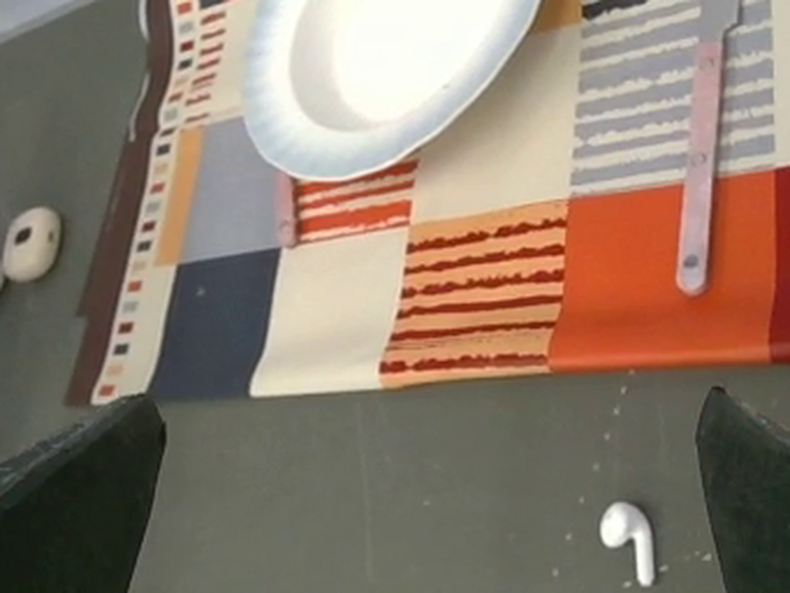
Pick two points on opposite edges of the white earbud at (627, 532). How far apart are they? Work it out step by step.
Actual size ≈ 2.7 cm
Edges: (607, 508), (655, 565)
Size in pixels = sqrt((655 - 607)^2 + (565 - 508)^2) = 75 px
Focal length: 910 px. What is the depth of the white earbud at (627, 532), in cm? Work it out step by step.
Distance from the camera = focal length * actual size / size in pixels = 910 * 2.7 / 75 = 32.8 cm
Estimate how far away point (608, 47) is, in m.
0.43
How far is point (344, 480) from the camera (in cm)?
44.0
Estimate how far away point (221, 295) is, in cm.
53.5
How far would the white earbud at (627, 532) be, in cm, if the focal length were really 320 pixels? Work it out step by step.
Distance from the camera = focal length * actual size / size in pixels = 320 * 2.7 / 75 = 11.5 cm
